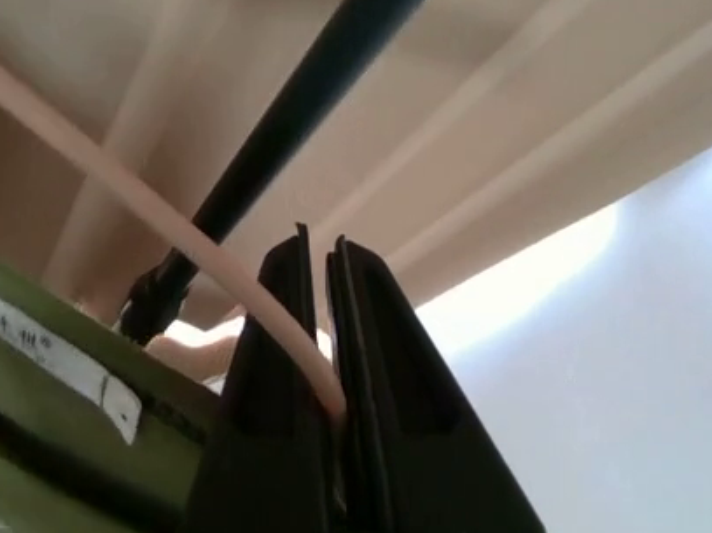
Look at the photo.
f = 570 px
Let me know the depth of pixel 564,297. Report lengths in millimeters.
936 mm.
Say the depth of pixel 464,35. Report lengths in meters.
0.581 m.
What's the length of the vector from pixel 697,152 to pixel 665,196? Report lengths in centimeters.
7.1 cm.
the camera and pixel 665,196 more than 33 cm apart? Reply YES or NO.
YES.
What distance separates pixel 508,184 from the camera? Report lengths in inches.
33.2 in.
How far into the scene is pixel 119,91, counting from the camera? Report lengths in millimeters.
519 mm.
